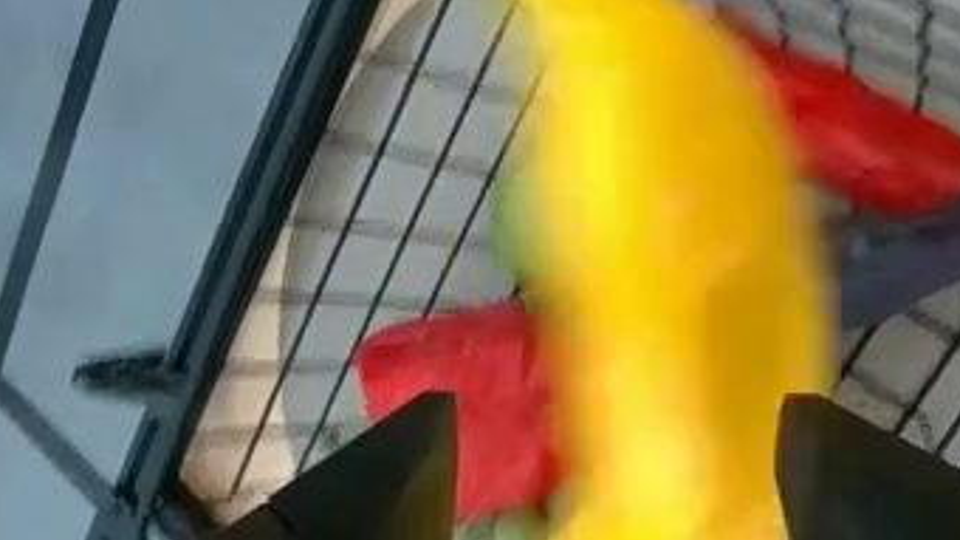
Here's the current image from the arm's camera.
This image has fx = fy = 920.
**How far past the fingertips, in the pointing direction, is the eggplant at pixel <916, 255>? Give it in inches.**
Around 5 in to go.

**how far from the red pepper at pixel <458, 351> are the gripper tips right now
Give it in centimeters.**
The fingertips are 19 cm from the red pepper at pixel <458, 351>.

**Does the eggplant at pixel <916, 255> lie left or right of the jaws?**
Right, no doubt.

